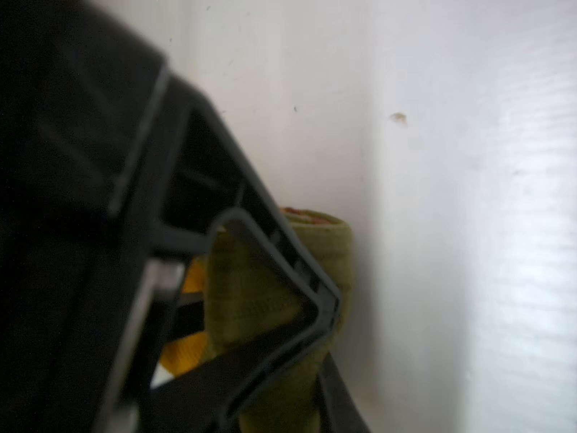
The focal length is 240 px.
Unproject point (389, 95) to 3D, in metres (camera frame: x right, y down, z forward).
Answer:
(0.037, -0.042, 0.091)

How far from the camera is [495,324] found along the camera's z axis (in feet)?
0.269

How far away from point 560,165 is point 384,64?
0.200ft

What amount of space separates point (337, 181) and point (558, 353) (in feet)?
0.280

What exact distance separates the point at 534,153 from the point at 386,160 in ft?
0.133

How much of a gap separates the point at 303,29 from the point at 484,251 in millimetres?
107

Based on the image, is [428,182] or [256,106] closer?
[428,182]

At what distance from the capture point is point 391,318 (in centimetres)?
9.7

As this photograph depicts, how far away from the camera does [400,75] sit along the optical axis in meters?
0.089

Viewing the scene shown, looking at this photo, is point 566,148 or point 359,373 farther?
point 359,373

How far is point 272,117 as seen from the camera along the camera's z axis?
0.115 meters

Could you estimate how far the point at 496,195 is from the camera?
0.079 metres

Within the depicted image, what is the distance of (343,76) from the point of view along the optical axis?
3.88 inches

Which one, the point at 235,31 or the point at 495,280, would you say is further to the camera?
the point at 235,31

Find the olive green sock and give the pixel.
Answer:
(331, 254)

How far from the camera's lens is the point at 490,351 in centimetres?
8.3

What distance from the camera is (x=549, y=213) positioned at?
74 millimetres

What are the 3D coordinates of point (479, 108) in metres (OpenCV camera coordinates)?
(0.061, -0.032, 0.079)
